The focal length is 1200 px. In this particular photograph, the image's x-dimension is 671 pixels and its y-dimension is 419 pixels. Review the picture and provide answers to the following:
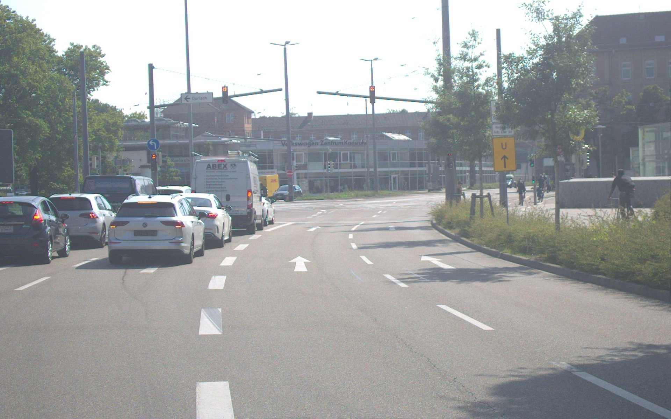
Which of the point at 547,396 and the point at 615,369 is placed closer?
the point at 547,396

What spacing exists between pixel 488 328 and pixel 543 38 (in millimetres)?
13231

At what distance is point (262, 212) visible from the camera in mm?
39139

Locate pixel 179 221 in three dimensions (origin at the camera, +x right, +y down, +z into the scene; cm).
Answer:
(-313, 34, 2437)

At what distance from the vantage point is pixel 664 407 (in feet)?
28.1

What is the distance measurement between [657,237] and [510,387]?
30.1 feet

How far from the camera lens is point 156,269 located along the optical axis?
2330 centimetres

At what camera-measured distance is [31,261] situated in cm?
2594

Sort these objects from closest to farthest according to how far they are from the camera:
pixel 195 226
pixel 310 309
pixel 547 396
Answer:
pixel 547 396 → pixel 310 309 → pixel 195 226

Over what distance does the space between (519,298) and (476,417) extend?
29.1ft

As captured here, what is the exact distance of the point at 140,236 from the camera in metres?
24.3

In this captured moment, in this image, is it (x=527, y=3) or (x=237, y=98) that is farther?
(x=237, y=98)

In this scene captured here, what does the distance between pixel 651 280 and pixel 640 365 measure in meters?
6.73

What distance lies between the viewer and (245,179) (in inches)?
1541

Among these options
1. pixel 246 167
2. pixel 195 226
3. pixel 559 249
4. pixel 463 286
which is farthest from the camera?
pixel 246 167

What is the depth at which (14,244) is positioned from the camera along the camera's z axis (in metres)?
24.7

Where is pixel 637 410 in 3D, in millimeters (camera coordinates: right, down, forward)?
(2114, 1421, 8324)

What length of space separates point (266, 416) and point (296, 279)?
12305 mm

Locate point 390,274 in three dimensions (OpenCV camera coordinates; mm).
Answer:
(1020, 1236, 21517)

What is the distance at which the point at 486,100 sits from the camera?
119 feet

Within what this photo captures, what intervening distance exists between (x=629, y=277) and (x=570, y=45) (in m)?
7.67

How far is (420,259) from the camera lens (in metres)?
26.1

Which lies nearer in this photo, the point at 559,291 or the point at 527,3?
the point at 559,291
